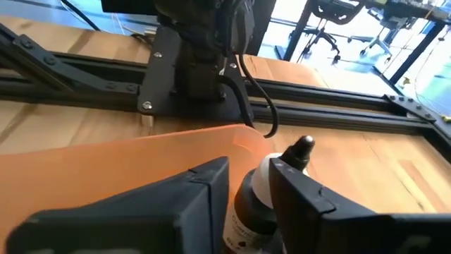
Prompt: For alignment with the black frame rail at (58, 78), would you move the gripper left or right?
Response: left

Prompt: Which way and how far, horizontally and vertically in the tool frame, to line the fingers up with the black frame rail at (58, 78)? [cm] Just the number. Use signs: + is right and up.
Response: [-17.3, 2.4]

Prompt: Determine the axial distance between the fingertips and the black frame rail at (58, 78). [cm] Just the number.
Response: 11.9

